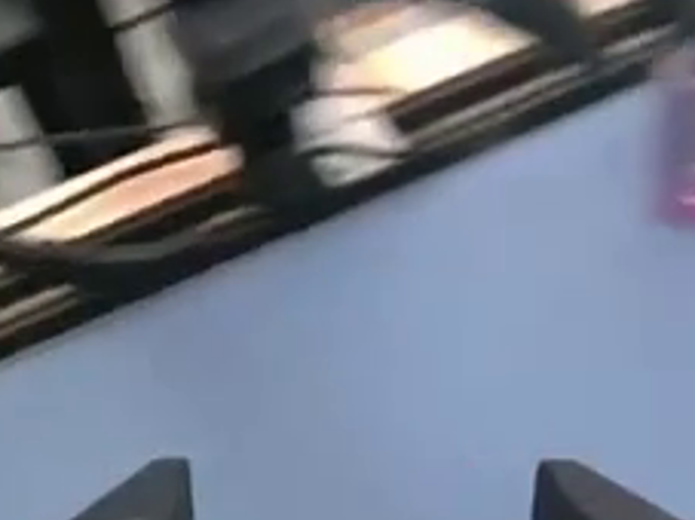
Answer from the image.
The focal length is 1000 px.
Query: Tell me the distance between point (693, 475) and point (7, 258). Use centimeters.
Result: about 43.3 cm
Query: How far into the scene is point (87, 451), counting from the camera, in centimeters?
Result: about 60.5 cm
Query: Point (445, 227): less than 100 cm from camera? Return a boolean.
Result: true
